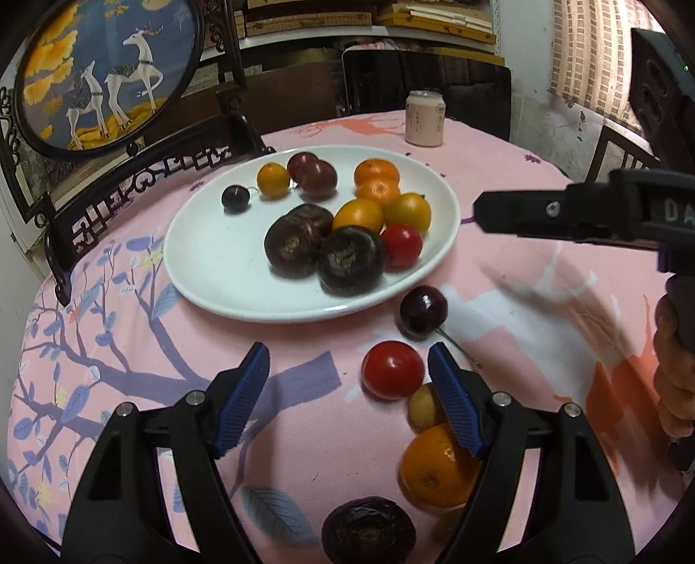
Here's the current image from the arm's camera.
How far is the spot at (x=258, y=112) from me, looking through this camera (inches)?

34.7

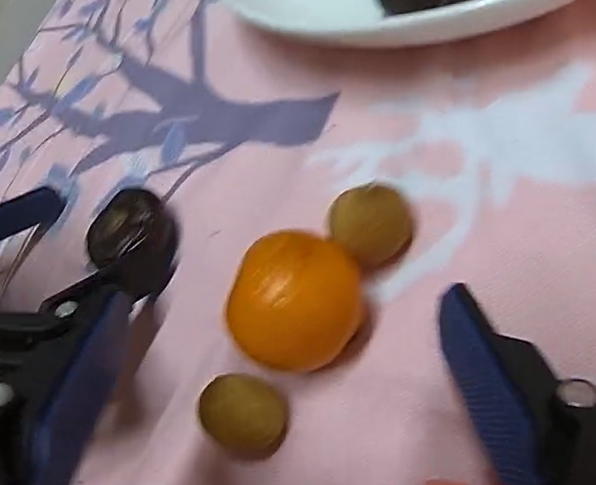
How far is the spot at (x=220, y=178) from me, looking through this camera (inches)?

8.3

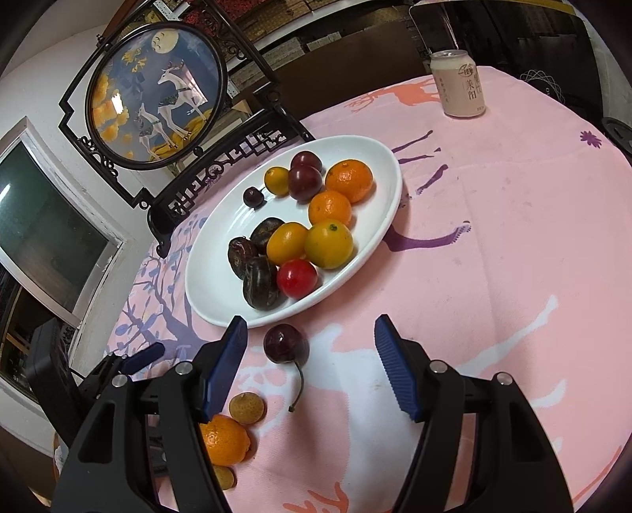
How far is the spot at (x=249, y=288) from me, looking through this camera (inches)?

7.3

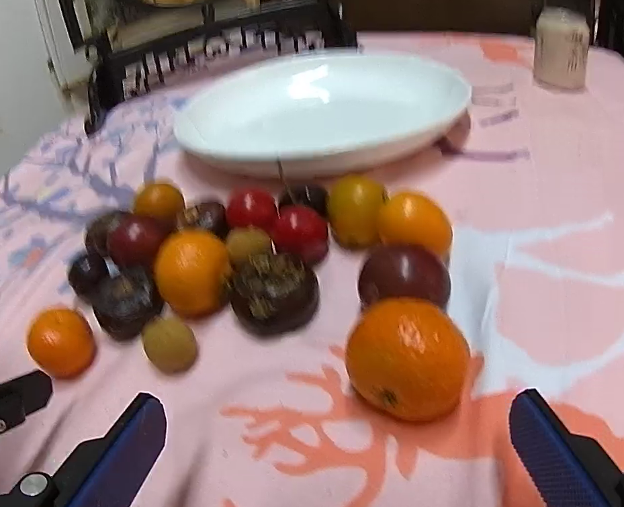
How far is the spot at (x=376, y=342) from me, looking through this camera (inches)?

5.3

